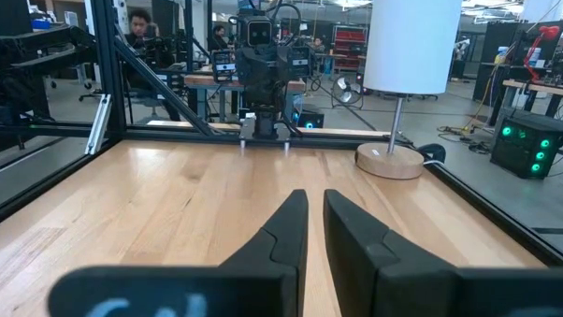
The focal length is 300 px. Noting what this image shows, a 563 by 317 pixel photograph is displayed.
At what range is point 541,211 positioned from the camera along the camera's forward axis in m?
2.291

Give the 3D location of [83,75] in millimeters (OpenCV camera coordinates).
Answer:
(-3015, -1269, 4588)

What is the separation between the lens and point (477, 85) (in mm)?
4165

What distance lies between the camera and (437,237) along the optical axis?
43.5cm

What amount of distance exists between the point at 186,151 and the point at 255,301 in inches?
27.12

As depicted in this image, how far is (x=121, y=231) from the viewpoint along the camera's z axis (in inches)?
15.76

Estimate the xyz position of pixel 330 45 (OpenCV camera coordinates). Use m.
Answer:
(0.725, -1.673, 4.477)

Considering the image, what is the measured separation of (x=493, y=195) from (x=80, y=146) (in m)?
2.881

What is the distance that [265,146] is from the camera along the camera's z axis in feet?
2.494

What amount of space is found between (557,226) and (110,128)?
2.757 meters

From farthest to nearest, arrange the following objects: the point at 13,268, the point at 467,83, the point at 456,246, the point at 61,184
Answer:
the point at 467,83
the point at 61,184
the point at 456,246
the point at 13,268

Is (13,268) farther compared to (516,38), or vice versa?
(516,38)

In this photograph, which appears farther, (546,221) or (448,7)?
(546,221)

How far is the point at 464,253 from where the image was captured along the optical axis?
0.404m

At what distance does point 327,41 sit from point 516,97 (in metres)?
2.477

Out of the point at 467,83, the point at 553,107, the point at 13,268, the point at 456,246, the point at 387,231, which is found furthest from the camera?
the point at 467,83

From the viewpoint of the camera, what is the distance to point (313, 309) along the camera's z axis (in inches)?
11.85

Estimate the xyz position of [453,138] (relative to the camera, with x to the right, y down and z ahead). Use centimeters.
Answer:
(220.5, -25.3, 389.3)

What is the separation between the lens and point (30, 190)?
469mm

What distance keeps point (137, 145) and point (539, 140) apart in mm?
3389

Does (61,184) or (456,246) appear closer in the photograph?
(456,246)

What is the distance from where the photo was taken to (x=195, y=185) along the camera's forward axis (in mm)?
541

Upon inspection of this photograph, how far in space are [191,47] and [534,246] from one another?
2.373 meters
